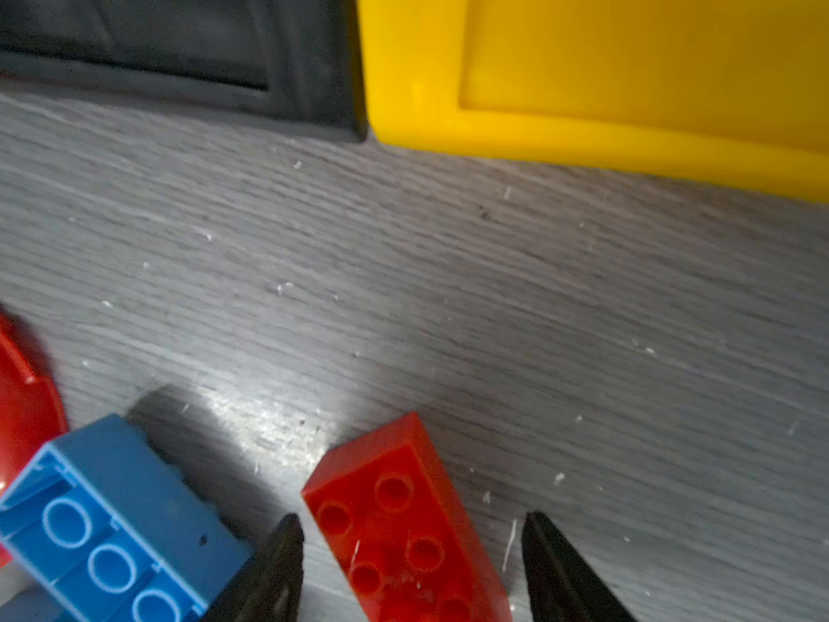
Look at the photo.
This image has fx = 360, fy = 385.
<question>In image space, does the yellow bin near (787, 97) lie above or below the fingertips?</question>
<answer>In the image, the yellow bin near (787, 97) is above the fingertips.</answer>
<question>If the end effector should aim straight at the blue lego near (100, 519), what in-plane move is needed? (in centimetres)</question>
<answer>Go 8.3 cm left and 0.1 cm up.</answer>
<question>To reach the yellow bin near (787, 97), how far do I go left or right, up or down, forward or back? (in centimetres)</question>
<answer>5.5 cm right, 9.1 cm up and 0.1 cm back to get there.</answer>
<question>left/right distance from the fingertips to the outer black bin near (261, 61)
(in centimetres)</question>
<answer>Probably 2.4 cm left.</answer>
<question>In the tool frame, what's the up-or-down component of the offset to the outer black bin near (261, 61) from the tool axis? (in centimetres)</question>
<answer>9.7 cm up in the wrist view.</answer>
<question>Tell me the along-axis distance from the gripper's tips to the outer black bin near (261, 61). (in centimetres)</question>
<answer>I'd say 0.9 cm.</answer>
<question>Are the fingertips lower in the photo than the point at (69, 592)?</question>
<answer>No.</answer>
